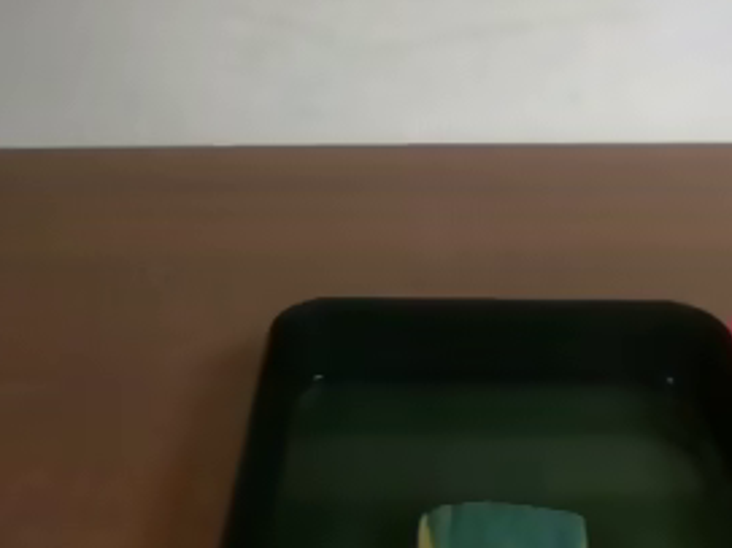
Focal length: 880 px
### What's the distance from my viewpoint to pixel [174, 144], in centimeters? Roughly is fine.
about 62 cm

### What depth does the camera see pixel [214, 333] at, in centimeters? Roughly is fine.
about 43 cm

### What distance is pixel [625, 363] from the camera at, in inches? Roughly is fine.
about 15 in

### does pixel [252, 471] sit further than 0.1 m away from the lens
yes

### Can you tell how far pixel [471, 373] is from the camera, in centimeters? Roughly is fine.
about 38 cm

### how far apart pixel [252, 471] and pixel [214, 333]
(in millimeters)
about 138 mm

